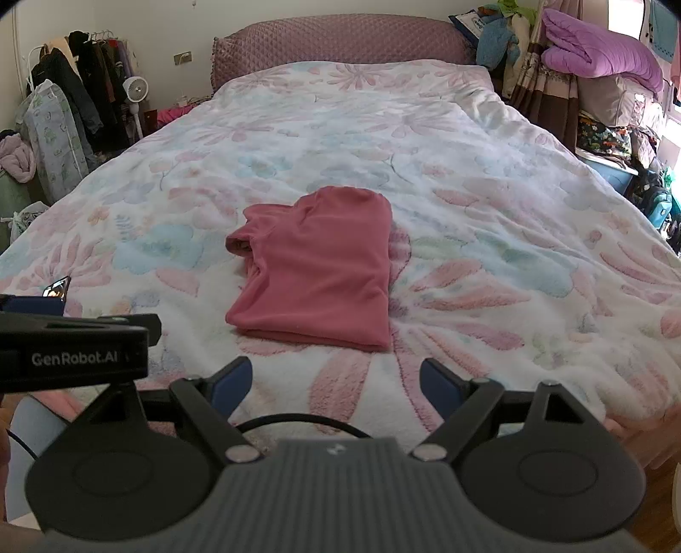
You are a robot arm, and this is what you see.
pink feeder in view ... False.
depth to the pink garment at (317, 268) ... 409 millimeters.
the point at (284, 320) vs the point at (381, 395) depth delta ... 63 millimeters.
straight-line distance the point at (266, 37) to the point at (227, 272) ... 2174 millimeters.
